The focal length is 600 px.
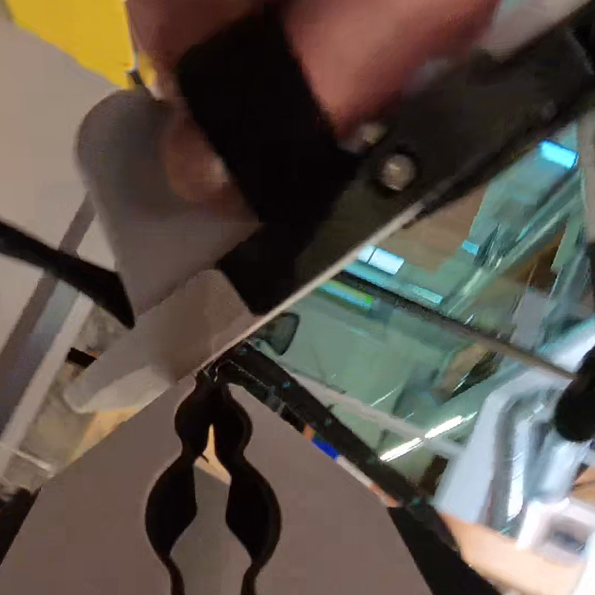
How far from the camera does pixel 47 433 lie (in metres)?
2.852

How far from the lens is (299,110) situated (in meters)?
0.125

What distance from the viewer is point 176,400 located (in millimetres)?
117

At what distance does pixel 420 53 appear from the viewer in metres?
0.132

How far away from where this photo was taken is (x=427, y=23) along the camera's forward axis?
0.130 metres

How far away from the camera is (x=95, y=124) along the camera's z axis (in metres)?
0.138

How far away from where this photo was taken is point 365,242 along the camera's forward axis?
122 millimetres
